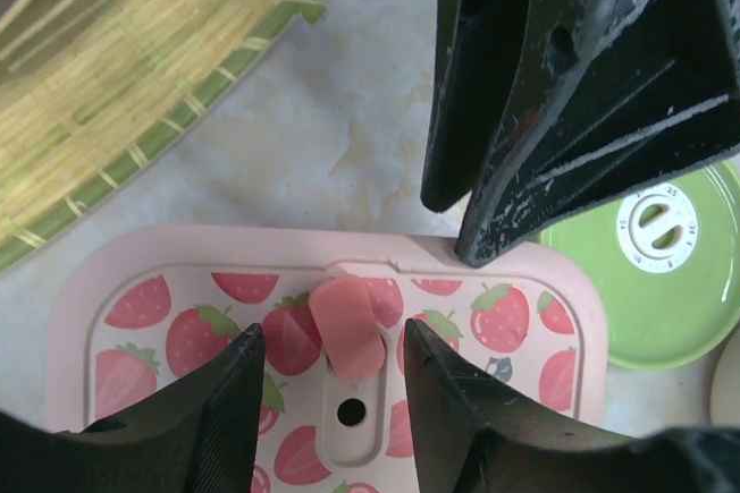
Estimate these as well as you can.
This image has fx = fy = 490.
Say someone nudges the green round lid @ column 661, row 246 straight toward the middle of the picture. Would it slide right or left? -> Left.
To line up the gripper with the green round lid @ column 661, row 246, which way, left or right, should the gripper be moved in the camera's view? -> Right.
If the pink strawberry-print container @ column 177, row 285 were shoved to the right across the picture, would it head toward the middle or the edge? -> The middle.
